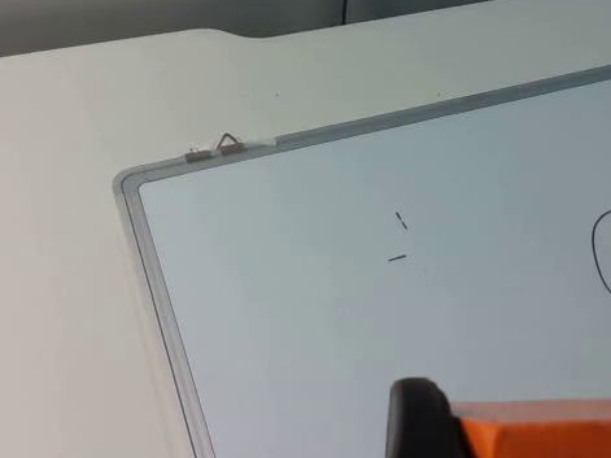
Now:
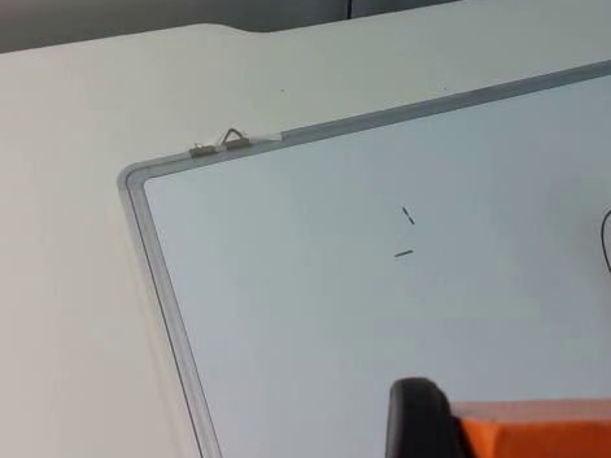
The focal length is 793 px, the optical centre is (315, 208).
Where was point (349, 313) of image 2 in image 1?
[343, 318]
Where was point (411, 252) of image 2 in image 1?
[404, 257]
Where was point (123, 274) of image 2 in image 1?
[119, 279]
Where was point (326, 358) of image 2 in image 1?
[320, 363]
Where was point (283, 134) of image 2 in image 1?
[278, 139]
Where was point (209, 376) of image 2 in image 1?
[204, 381]
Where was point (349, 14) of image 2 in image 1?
[344, 19]
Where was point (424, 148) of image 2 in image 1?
[418, 154]
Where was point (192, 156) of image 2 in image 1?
[188, 160]
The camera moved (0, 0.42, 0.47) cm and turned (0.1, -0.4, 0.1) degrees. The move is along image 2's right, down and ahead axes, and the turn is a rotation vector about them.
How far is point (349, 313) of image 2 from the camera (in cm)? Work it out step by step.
Match in image 1: (343, 318)
Lens distortion: small
Corrected for the turn = (343, 318) rotated by (-0.1, 0.4, -0.1) degrees = (349, 319)
Disparity in y = 319 − 313 = 6 px, too small to triangulate
Depth by eye ≈ 49.3 cm
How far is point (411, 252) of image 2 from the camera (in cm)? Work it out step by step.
Match in image 1: (404, 257)
Lens distortion: small
Corrected for the turn = (404, 257) rotated by (-0.1, 0.4, -0.1) degrees = (410, 258)
Disparity in y = 258 − 252 = 6 px, too small to triangulate
Depth by eye ≈ 52.8 cm
